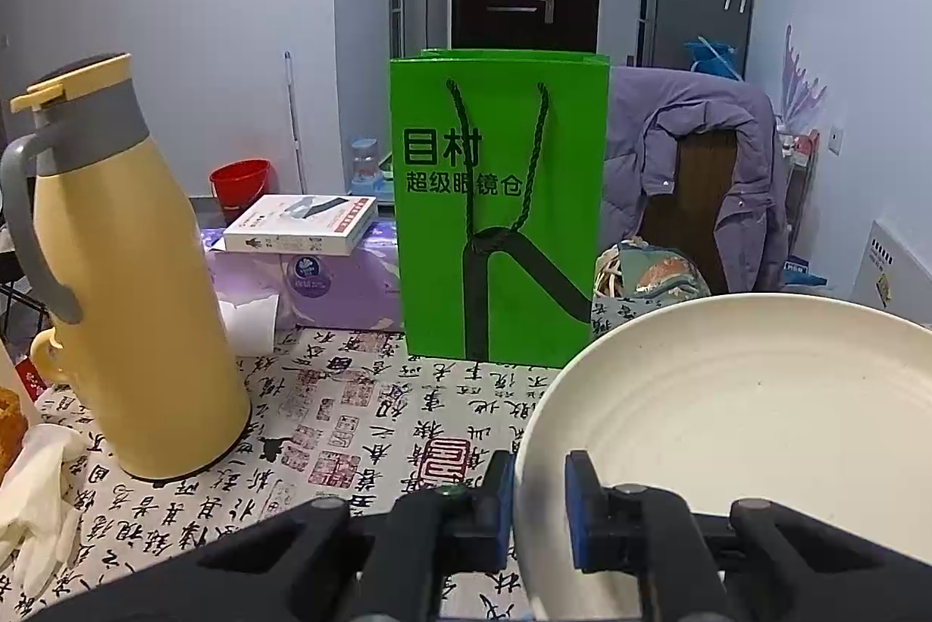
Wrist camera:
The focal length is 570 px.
### If you covered the half of the photo that does show the part of the cream plate seen at (845,414), which half would stay visible, right or left?
left

### If someone accidentally deleted half the image and the yellow thermos jug seen at (113,253) survived, which half went, right or left?
right

